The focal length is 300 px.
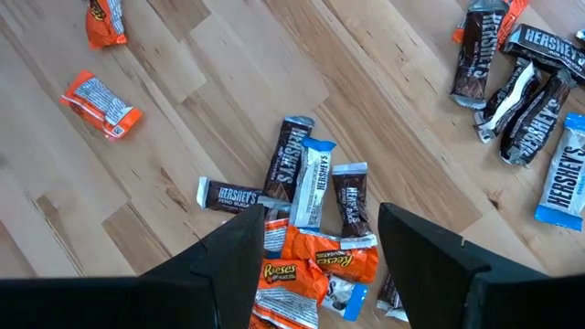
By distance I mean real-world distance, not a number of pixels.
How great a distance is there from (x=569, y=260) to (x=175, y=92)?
15.39 inches

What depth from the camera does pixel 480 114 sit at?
0.258 m

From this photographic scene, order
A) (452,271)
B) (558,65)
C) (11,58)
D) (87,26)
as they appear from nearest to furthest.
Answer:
(452,271) < (558,65) < (87,26) < (11,58)

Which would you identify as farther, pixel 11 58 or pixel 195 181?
pixel 11 58

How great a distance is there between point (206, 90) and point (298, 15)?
0.375ft

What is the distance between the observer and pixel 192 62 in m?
0.292

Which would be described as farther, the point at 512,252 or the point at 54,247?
the point at 54,247

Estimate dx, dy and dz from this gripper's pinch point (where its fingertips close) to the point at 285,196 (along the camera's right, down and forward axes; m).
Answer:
(-0.022, 0.009, 0.159)

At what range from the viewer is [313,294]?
0.237m

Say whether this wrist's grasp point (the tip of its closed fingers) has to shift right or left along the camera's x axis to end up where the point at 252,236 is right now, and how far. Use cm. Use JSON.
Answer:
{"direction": "left", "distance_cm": 2.3}

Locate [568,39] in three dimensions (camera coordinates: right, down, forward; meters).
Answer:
(0.235, -0.110, 0.257)

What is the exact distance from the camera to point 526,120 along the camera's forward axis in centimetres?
24.9

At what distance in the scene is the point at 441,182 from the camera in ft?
0.874

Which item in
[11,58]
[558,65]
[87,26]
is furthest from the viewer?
[11,58]

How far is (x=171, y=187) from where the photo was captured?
11.52 inches

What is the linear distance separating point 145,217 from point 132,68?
15.1cm

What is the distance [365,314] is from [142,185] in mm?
249

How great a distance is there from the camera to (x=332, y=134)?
27.7 cm

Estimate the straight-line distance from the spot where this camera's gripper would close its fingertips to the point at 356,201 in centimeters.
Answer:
15.8

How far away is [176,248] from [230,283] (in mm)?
252

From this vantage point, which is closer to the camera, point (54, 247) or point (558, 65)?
point (558, 65)

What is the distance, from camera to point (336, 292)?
26.1 centimetres

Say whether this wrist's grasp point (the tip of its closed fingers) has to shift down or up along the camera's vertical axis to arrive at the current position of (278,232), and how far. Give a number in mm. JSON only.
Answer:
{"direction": "down", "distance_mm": 40}

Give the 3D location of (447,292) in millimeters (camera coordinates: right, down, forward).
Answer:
(34, 29, 66)

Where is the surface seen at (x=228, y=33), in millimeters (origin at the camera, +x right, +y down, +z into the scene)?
(-68, -129, 288)

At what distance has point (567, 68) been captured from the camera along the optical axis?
242 millimetres

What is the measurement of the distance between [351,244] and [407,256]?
181 millimetres
